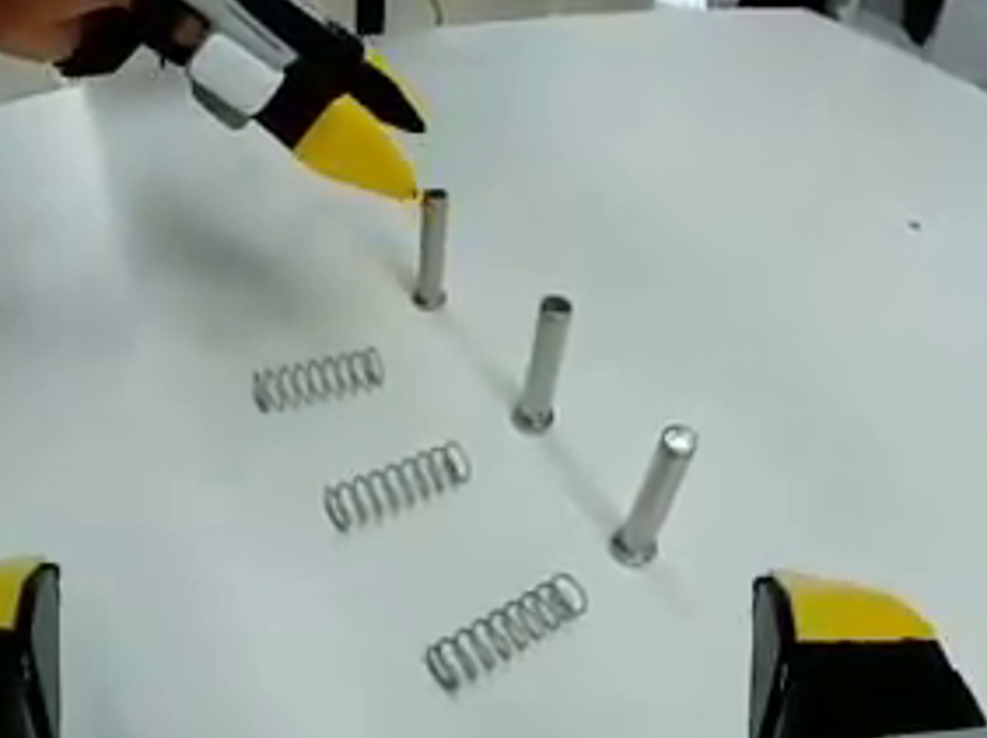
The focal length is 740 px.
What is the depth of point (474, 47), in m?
0.698
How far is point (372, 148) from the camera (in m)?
0.290
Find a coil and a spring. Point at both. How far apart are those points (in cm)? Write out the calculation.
Coil: at (309, 382), depth ~ 30.4 cm
Spring: at (467, 655), depth ~ 20.2 cm
Difference across the image ~ 9.0 cm
Depth difference = 30.4 - 20.2 = 10.2 cm
Total distance = sqrt(difference across the image**2 + depth difference**2) = sqrt(9.0**2 + 10.2**2) = 13.6 cm
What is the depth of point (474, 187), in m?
0.455
